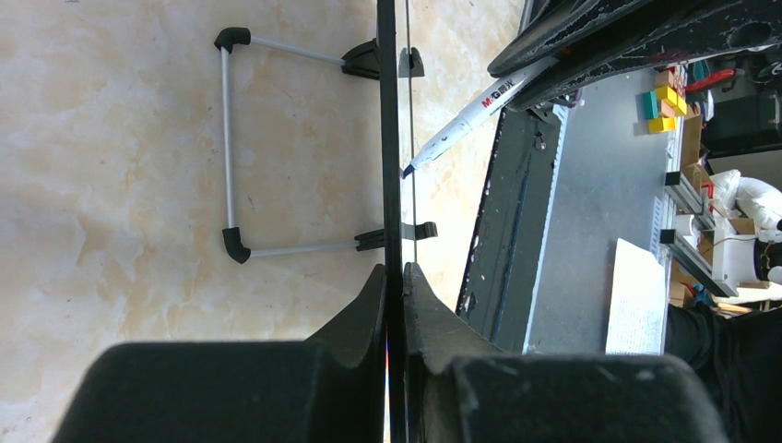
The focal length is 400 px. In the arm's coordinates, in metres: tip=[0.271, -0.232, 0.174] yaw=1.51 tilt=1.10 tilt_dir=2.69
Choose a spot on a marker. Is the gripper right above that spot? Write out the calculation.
Marker: at (501, 92)
Going straight down, the gripper lands at: (258, 267)
Error right in the image ≈ 0.039 m
Error up in the image ≈ 0.073 m
Image right, in the arm's axes = (cos(yaw), sin(yaw)) = (cos(1.51), sin(1.51)) = (0.061, 0.998)
Image up, in the arm's axes = (-sin(yaw), cos(yaw)) = (-0.998, 0.061)
Move = error right · image right + error up · image up = 0.039 · (0.061, 0.998) + 0.073 · (-0.998, 0.061) = (-0.070, 0.043) m
New position = tip + move = (0.271, -0.232) + (-0.070, 0.043) = (0.201, -0.189) m
Length of the move = √((-0.070)² + 0.043²) = 0.082 m
Lined up (within 0.02 m)? 0.082 ≥ 0.02, so no
